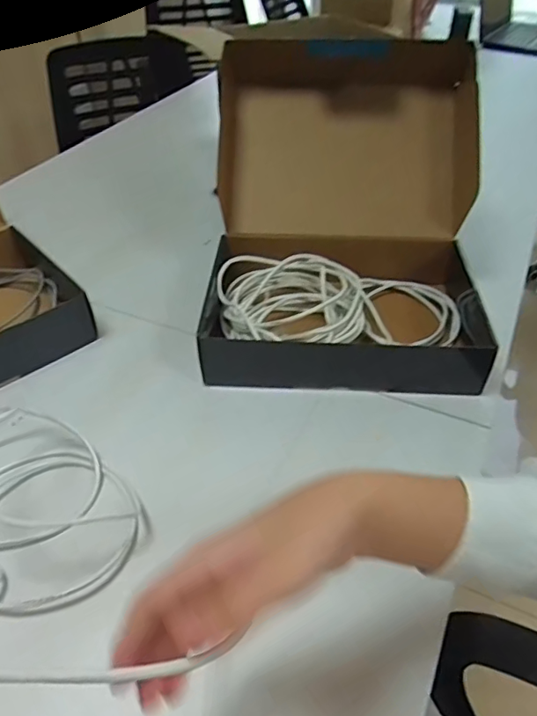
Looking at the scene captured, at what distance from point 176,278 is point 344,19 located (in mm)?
1163

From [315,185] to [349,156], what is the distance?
0.071 meters

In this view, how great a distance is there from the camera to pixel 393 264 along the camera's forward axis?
2.771ft

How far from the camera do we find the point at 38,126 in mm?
1916

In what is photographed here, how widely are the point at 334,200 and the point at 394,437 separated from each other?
426mm

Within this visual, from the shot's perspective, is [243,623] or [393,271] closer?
[243,623]

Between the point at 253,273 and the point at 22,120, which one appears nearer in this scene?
the point at 253,273

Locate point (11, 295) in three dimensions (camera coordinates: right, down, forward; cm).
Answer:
(-38.7, -9.4, 80.9)

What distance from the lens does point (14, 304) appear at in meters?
0.793

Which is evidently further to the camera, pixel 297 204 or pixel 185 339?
pixel 297 204

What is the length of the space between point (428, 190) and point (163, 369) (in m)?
0.458

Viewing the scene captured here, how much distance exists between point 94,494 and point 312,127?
0.617 metres

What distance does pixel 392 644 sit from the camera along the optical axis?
427 millimetres

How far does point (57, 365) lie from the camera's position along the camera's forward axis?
68.9cm

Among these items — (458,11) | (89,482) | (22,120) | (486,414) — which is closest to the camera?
(89,482)

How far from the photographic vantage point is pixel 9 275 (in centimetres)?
83.3

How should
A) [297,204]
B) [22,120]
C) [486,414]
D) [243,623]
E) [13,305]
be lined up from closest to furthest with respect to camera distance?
[243,623] < [486,414] < [13,305] < [297,204] < [22,120]

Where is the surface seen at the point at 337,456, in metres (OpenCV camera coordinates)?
(0.080, 0.115, 0.621)

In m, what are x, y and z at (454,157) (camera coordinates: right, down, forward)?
(0.258, -0.278, 0.744)

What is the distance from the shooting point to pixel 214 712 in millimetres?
396

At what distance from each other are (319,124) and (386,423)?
0.478 meters

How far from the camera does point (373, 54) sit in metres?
0.733

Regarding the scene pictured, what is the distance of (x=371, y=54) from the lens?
2.404ft
